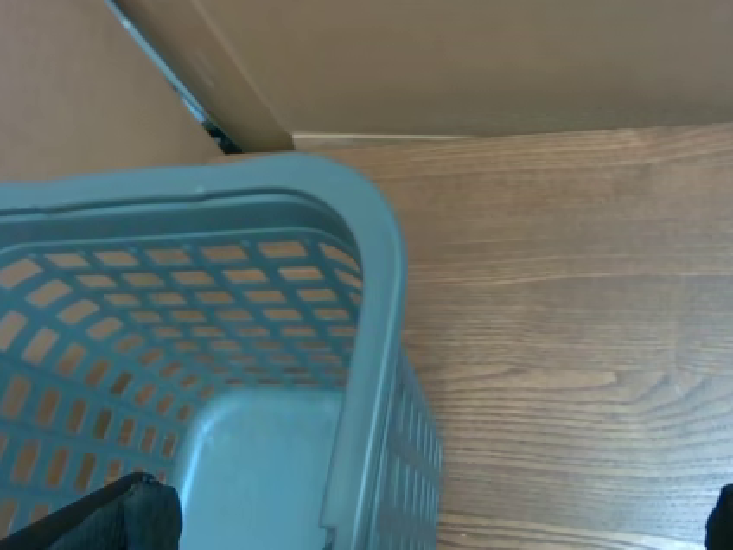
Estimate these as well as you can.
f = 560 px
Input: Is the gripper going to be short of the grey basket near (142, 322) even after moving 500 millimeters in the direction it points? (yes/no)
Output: no
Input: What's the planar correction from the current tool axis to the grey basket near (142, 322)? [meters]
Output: 0.202 meters left, 0.105 meters down
